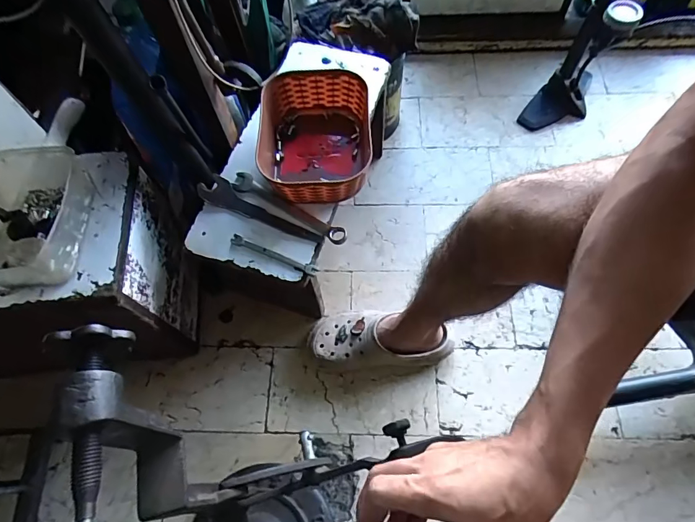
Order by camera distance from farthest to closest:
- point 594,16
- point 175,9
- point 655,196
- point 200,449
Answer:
1. point 594,16
2. point 200,449
3. point 175,9
4. point 655,196

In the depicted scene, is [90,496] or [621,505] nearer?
[90,496]

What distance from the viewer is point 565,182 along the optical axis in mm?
337

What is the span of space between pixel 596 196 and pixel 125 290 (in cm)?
54.6

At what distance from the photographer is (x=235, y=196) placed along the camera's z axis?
643 mm

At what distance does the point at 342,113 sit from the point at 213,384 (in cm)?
52.6

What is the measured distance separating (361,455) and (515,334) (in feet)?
1.150

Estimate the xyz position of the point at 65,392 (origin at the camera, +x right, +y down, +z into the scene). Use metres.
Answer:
(-0.192, 0.090, 0.290)

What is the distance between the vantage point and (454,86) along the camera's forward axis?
103.2cm

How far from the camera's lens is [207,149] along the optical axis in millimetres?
644

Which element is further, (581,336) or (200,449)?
(200,449)

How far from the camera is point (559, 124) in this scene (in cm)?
97.9

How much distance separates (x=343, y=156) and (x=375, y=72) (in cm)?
19.4

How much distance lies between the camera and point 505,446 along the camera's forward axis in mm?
293

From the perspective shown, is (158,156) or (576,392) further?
(158,156)

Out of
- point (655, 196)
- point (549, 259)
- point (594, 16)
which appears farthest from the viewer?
point (594, 16)

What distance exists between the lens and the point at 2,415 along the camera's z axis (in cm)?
75.2

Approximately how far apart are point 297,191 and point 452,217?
41.1 cm

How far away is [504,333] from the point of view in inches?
30.93

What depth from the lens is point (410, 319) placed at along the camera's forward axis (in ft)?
2.103

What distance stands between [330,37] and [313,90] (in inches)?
7.00

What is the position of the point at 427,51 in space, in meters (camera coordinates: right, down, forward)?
(0.206, -0.542, 1.099)

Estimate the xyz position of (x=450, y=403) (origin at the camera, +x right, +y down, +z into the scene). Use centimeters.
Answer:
(18.0, 24.9, 74.2)
